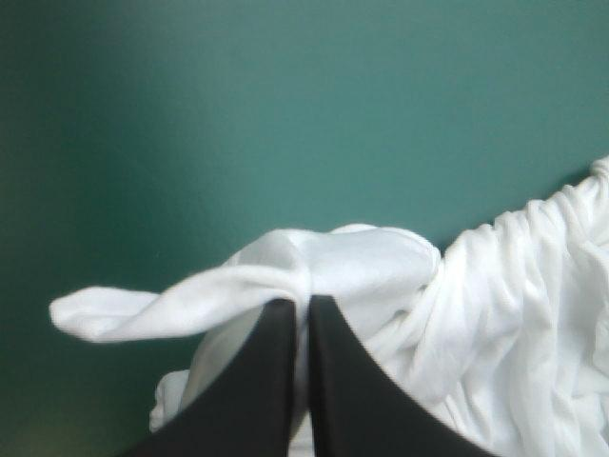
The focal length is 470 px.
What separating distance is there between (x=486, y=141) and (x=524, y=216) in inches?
2.49

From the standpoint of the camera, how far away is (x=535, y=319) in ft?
0.916

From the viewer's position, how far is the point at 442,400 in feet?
0.896

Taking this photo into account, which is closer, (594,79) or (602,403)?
(602,403)

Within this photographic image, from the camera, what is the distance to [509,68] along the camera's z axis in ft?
1.177

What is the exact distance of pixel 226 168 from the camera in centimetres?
31.8

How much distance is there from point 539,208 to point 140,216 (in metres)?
0.259

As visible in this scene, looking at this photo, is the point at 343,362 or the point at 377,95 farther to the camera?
the point at 377,95

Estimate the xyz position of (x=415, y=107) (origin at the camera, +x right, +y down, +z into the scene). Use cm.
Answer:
(8.3, -7.1, 34.3)

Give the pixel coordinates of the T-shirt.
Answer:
[362, 271]

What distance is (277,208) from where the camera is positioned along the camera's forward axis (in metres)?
0.314

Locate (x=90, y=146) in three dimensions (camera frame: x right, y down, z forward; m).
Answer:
(-0.139, -0.039, 0.314)

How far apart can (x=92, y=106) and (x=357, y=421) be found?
0.311m

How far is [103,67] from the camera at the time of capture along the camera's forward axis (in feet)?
1.081

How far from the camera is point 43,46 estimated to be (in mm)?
330

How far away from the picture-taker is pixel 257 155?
32.2cm

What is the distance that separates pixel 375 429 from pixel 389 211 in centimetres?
26.2

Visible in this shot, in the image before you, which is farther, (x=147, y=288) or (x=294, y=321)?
(x=147, y=288)
